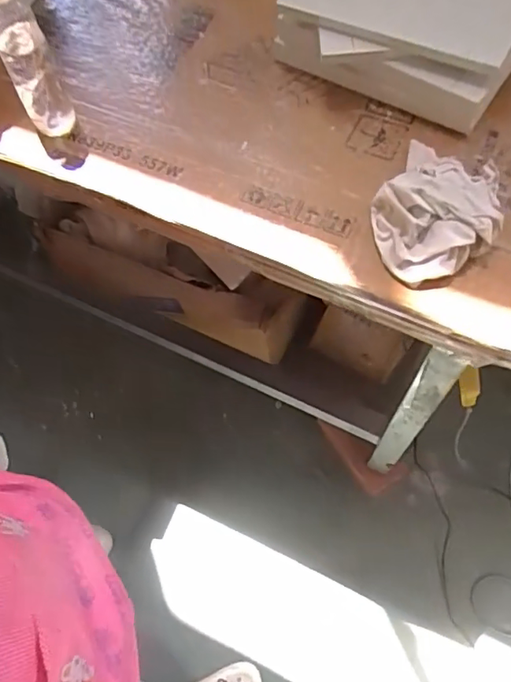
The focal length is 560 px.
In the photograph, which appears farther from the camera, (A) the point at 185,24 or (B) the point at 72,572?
(A) the point at 185,24

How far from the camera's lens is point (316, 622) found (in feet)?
3.79

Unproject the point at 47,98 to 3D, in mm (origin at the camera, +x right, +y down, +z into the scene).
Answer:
(-246, -283, 691)

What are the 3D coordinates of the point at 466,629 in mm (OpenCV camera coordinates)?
(443, 606, 1108)

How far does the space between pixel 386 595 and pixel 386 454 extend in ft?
1.10

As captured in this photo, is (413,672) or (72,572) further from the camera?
(413,672)

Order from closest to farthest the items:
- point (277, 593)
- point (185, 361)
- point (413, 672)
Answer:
point (413, 672)
point (277, 593)
point (185, 361)

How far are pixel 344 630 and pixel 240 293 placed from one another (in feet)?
2.47

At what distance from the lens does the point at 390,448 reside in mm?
1052

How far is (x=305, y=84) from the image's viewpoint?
732 mm

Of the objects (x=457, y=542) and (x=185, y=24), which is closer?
(x=185, y=24)

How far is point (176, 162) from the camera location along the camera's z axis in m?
0.69

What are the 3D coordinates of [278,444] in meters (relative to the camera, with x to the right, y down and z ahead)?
(0.055, 0.251, 1.316)

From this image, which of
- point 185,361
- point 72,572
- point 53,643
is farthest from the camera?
point 185,361

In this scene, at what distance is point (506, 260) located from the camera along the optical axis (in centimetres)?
62.0

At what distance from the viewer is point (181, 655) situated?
111.3 centimetres

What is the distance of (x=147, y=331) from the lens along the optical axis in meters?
1.18

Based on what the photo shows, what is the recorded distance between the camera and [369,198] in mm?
667

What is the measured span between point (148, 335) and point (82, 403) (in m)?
0.31

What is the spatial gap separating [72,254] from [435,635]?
1.11 m

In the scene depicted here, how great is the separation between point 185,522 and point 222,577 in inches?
5.85

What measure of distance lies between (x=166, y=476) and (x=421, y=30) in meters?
0.99

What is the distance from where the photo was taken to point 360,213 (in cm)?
65.8
